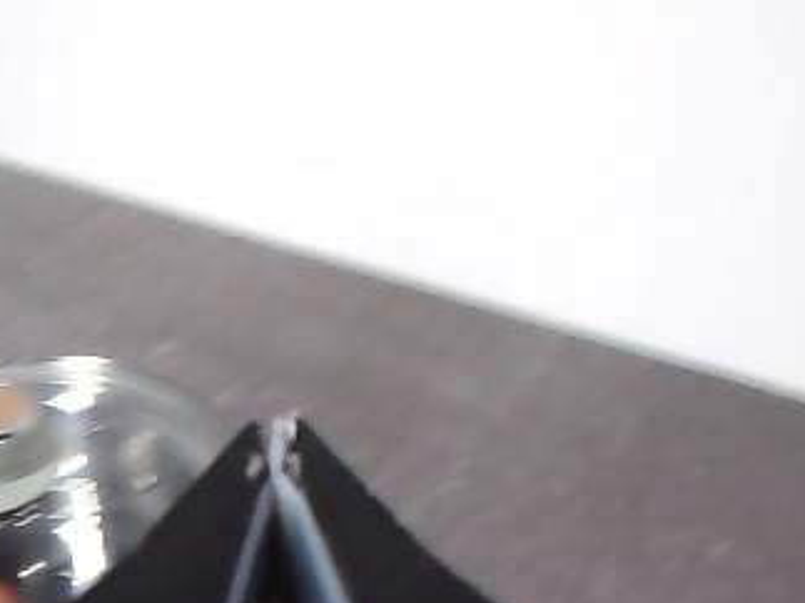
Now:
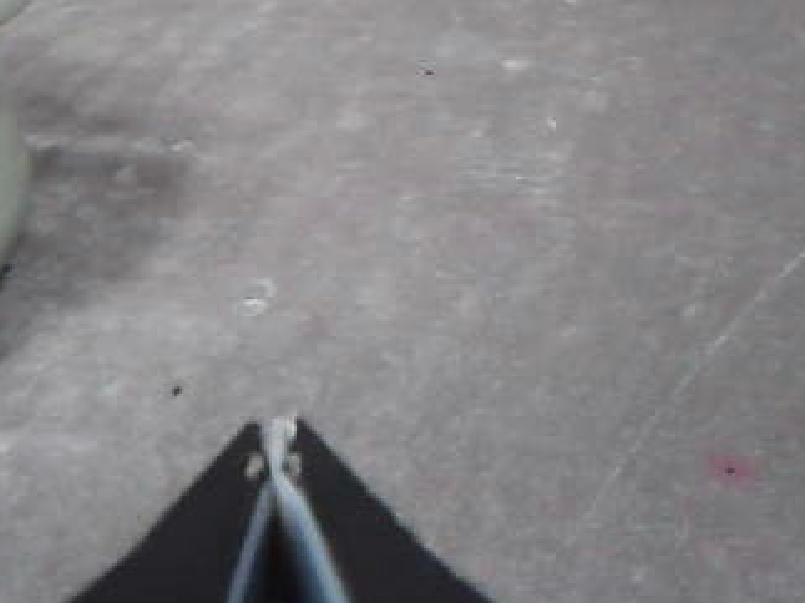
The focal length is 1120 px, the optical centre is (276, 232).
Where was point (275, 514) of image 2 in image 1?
on the gripper
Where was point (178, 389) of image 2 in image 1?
out of view
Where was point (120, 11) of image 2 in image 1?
[352, 423]
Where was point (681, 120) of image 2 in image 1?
out of view
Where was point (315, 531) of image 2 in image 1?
on the gripper
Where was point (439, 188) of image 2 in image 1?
out of view
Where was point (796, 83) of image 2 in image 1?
out of view
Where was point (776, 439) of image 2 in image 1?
out of view
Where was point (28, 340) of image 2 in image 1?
out of view
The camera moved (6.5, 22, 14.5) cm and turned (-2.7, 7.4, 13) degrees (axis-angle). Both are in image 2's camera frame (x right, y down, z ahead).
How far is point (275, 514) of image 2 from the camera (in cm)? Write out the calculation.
In image 1: it moves with the camera, so can't triangulate
Depth ≈ 11.1 cm
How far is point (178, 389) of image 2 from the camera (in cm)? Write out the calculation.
In image 1: out of view, so can't triangulate
Depth ≈ 34.7 cm
